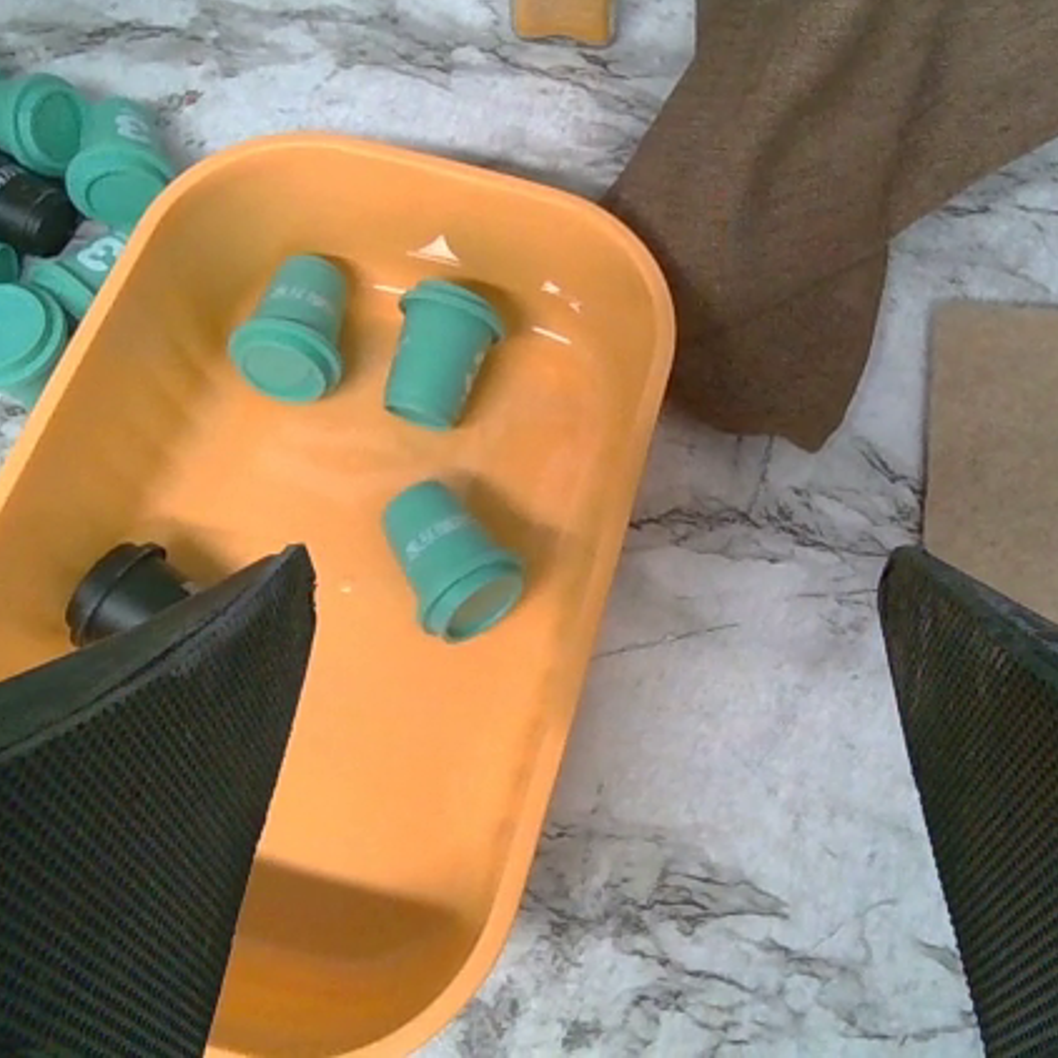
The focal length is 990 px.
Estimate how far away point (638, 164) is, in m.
0.334
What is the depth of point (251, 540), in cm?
31.9
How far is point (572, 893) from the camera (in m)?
0.290
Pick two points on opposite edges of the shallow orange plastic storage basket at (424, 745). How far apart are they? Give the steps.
Real span ≈ 16.6 cm
Edge pixels: (25, 428), (570, 717)
Apparent span = √((570 − 25)² + (717 − 428)²) = 617 px
